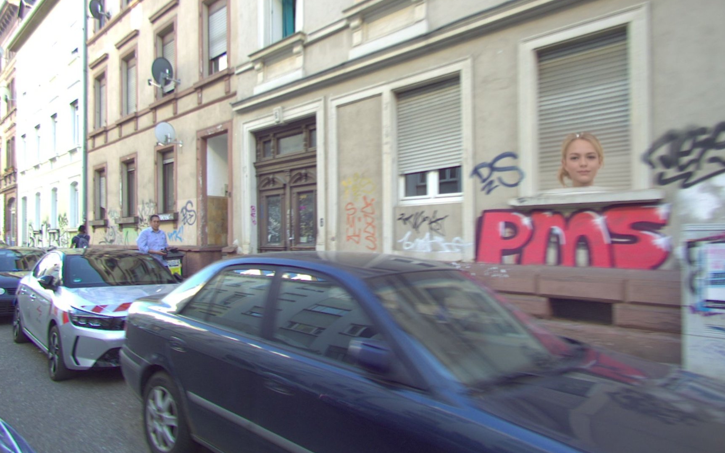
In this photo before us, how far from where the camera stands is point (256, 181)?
9.20 meters

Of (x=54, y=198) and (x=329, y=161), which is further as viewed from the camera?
(x=54, y=198)

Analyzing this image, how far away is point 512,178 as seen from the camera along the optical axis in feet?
18.2

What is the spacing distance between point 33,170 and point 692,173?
25289 millimetres

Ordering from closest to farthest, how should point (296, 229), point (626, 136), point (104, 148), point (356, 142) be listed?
point (626, 136) → point (356, 142) → point (296, 229) → point (104, 148)

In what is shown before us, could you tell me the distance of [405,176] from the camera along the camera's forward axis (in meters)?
6.85

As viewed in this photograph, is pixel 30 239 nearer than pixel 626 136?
No

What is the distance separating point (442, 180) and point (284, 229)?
3.63m

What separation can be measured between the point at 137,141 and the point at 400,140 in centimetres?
969

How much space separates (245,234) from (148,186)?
197 inches

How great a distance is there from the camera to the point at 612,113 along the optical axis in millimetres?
5036

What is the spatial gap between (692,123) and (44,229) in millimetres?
23465

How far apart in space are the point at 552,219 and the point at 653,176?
3.57 ft

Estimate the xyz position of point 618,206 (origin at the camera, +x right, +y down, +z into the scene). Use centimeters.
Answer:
(287, -21, 484)

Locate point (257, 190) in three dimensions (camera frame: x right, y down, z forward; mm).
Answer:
(-2332, -768, 9193)

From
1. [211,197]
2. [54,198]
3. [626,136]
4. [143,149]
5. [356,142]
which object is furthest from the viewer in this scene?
[54,198]

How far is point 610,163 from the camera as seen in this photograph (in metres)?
5.49

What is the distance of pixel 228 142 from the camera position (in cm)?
960

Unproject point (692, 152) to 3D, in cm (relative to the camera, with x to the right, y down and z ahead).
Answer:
(335, -73, 442)

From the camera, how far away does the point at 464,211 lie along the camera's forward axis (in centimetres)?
599

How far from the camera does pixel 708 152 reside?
4376 millimetres

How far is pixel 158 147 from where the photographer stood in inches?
464

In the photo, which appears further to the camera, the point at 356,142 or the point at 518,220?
the point at 356,142
